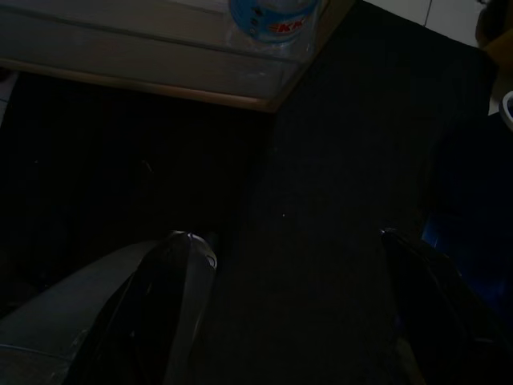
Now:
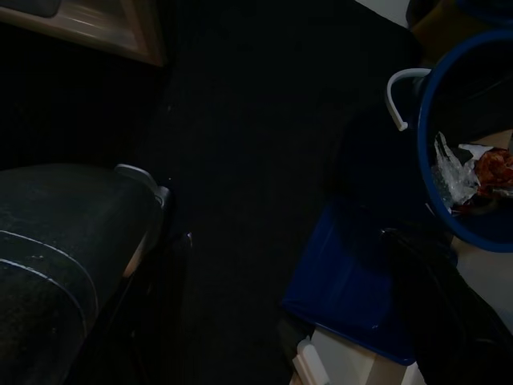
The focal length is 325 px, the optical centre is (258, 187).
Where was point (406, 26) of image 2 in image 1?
[477, 45]
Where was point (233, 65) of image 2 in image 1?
[331, 104]
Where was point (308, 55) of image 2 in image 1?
[394, 86]
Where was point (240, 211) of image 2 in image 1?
[353, 239]
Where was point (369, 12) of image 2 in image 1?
[442, 38]
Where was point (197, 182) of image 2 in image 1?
[312, 217]
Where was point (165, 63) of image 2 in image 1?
[275, 111]
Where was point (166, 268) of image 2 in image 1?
on the gripper
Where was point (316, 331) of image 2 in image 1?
hidden
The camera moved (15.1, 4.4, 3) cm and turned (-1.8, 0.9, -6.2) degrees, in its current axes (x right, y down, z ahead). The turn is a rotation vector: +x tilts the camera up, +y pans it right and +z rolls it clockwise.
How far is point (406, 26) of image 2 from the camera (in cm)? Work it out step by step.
Match in image 1: (477, 45)
Lens distortion: small
Corrected for the turn = (477, 45) rotated by (1.8, -0.9, 6.2) degrees = (487, 59)
Shift in x = 487 − 406 = 81 px
Pixels from centre = 487 − 258 = 229 px
Depth = (focal length × move right − pixels from centre × move ahead) / shift = (325 × 15.1 − 229 × 3) / 81 = (4907.5 − 687) / 81 = 4220.5 / 81 = 52.1 cm
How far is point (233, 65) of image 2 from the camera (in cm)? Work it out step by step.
Match in image 1: (331, 104)
Lens distortion: small
Corrected for the turn = (331, 104) rotated by (1.8, -0.9, 6.2) degrees = (335, 102)
Shift in x = 335 − 233 = 102 px
Pixels from centre = 335 − 258 = 77 px
Depth = (focal length × move right − pixels from centre × move ahead) / shift = (325 × 15.1 − 77 × 3) / 102 = (4907.5 − 231) / 102 = 4676.5 / 102 = 45.8 cm
